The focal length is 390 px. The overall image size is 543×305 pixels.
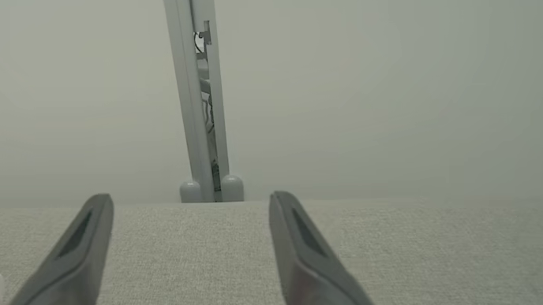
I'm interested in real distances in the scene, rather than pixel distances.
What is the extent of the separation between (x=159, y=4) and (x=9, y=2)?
0.779 feet

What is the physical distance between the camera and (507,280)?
283mm

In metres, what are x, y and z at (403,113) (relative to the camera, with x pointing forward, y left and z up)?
(0.652, -0.195, 0.058)

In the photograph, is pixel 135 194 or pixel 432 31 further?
pixel 135 194

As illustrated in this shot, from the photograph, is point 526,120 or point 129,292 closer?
point 129,292

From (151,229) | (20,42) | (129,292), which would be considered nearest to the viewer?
(129,292)

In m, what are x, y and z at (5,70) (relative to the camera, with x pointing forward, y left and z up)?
(0.575, 0.437, 0.139)

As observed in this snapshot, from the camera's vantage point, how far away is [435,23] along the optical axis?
597mm

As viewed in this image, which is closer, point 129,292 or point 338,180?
point 129,292

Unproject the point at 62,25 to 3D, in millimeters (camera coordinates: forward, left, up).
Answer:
(556, 319, 198)

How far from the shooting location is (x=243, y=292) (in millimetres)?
259

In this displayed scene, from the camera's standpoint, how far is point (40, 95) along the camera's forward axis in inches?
23.55

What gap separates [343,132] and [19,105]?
0.547m

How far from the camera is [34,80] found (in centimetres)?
58.6

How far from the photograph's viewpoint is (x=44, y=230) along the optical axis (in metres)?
0.335

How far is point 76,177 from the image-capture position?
2.180 ft

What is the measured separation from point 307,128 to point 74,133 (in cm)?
39.7

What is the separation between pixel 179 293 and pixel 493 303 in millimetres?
195

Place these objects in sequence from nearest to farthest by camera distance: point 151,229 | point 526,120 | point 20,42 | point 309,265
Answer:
point 309,265
point 151,229
point 20,42
point 526,120

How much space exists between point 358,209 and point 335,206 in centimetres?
2.0

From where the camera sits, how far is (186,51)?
0.593 meters

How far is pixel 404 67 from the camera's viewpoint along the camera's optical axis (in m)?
0.622

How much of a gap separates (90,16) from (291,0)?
0.298 meters
